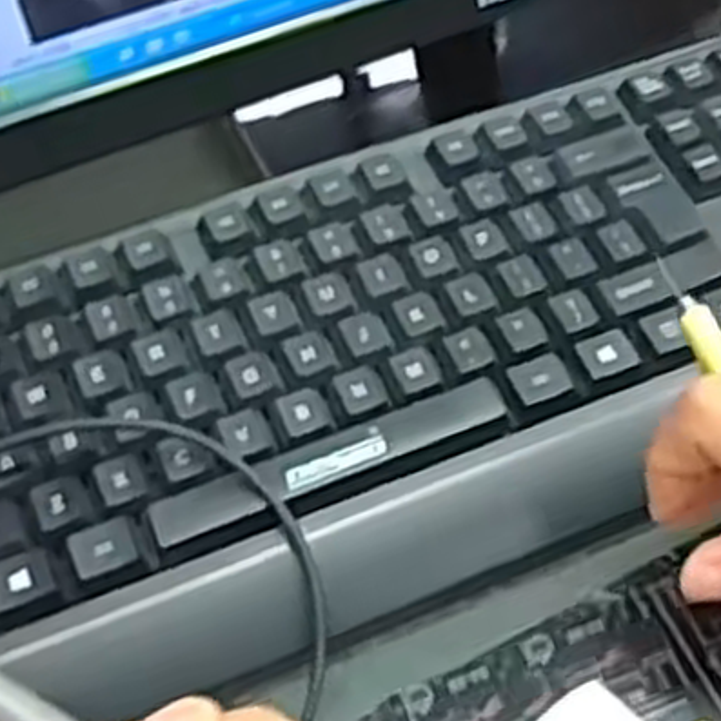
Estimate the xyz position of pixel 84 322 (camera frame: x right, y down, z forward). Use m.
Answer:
(-0.088, -0.012, 0.433)

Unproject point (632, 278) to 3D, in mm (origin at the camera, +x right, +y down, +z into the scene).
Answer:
(91, -27, 439)

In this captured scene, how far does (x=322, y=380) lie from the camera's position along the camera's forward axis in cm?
41.9

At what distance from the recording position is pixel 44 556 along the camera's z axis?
0.390 m

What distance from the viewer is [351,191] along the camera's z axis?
1.508 ft

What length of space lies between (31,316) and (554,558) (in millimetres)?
183

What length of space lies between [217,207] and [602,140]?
0.138 meters

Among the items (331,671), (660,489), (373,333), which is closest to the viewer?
(660,489)

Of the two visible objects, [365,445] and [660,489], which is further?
[365,445]

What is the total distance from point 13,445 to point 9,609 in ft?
0.172

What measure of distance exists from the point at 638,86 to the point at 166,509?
0.235 meters

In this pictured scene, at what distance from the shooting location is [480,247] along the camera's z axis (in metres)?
0.447

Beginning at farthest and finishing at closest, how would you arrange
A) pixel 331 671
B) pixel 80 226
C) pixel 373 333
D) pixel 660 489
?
pixel 80 226 > pixel 373 333 > pixel 331 671 > pixel 660 489

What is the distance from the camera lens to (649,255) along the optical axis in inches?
17.50

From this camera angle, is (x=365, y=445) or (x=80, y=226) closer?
(x=365, y=445)

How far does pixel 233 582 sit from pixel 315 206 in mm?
137

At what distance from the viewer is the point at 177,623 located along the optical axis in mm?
378

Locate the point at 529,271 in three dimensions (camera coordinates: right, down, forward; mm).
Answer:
(56, -30, 441)

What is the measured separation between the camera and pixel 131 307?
0.436 meters

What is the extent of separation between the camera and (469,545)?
406mm

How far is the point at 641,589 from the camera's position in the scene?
38.7cm

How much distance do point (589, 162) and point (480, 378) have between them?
0.322 feet
